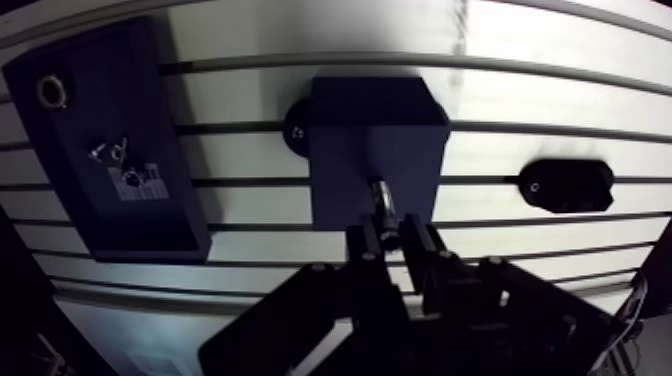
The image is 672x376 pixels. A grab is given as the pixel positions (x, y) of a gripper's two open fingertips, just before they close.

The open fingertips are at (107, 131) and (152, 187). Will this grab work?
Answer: Yes

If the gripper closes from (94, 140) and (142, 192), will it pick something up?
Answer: No

